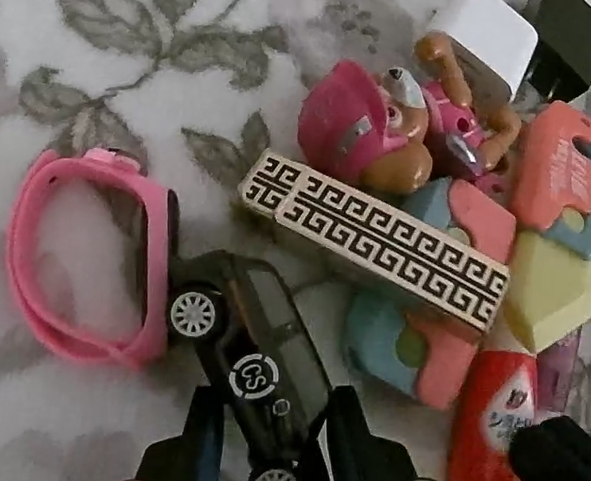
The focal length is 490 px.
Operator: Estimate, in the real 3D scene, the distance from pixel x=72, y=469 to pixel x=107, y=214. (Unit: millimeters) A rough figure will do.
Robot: Approx. 77 millimetres
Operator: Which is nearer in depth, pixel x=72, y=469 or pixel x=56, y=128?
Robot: Pixel x=72, y=469
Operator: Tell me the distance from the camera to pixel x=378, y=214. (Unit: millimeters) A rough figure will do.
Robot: Approx. 133 millimetres
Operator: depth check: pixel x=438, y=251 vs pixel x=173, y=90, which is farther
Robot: Pixel x=173, y=90
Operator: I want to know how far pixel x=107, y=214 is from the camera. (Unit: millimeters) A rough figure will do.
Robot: Approx. 141 millimetres
